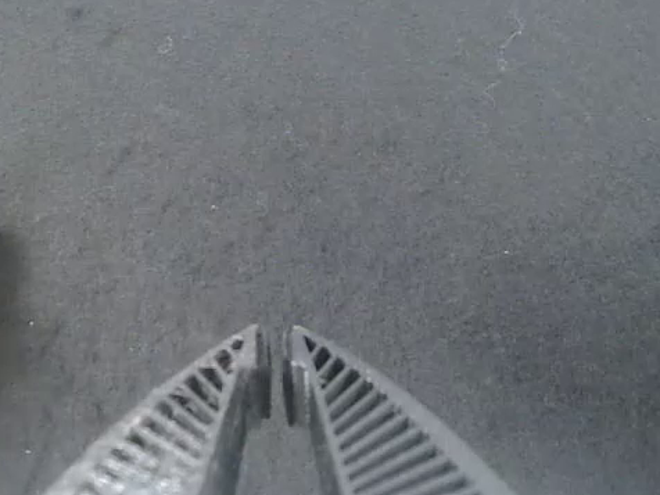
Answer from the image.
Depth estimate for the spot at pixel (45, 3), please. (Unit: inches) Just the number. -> 14.3
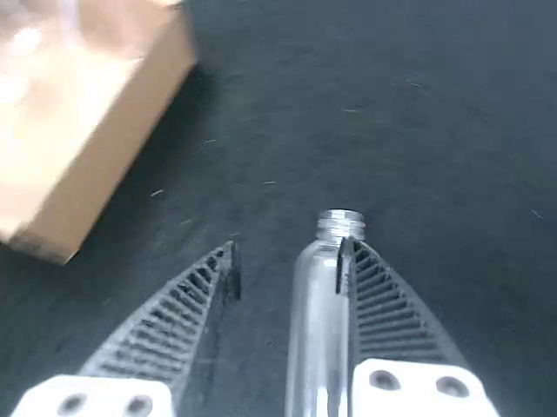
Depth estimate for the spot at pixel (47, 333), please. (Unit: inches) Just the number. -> 8.5
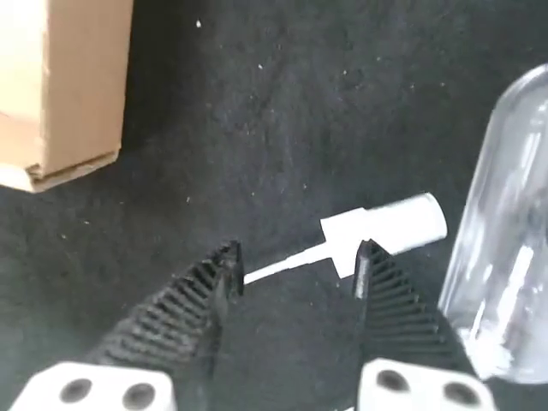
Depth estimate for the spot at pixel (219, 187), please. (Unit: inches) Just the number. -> 6.3
